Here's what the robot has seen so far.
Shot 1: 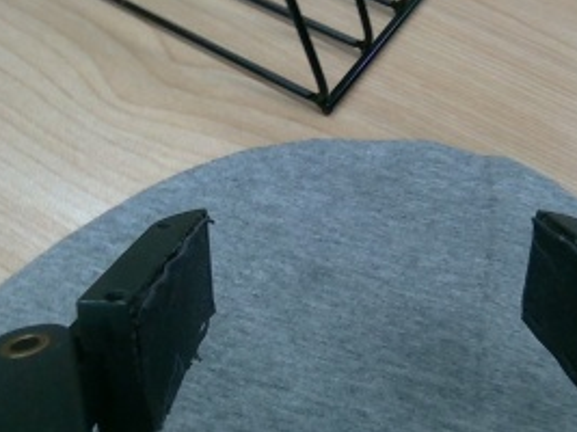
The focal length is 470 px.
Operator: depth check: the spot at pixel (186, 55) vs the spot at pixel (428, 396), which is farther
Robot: the spot at pixel (186, 55)
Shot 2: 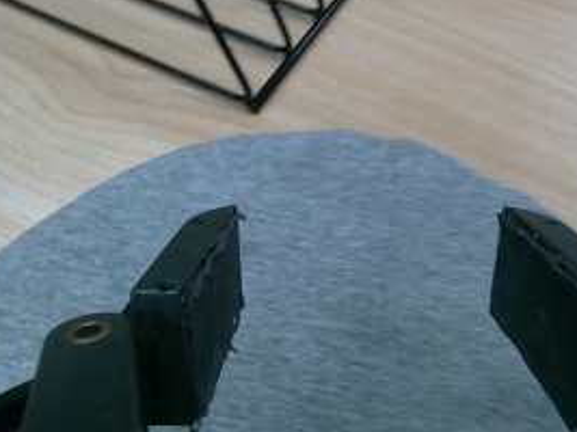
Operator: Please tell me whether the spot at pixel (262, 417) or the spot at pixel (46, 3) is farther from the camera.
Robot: the spot at pixel (46, 3)
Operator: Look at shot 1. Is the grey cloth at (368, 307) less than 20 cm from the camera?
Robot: yes
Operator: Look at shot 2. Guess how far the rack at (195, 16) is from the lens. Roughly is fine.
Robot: 22 cm
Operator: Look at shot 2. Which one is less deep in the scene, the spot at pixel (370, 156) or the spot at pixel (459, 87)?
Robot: the spot at pixel (370, 156)
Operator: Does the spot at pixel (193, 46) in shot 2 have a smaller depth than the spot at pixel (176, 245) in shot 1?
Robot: no
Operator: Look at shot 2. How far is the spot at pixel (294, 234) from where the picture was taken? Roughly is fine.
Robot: 16 cm
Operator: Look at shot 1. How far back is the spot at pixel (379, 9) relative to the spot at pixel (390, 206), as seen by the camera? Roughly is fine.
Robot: 5 cm
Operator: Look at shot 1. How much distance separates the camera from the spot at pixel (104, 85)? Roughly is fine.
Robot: 17 cm
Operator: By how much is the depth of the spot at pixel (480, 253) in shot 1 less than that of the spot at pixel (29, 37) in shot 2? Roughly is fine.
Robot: 8 cm
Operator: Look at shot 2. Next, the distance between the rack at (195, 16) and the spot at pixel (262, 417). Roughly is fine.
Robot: 17 cm
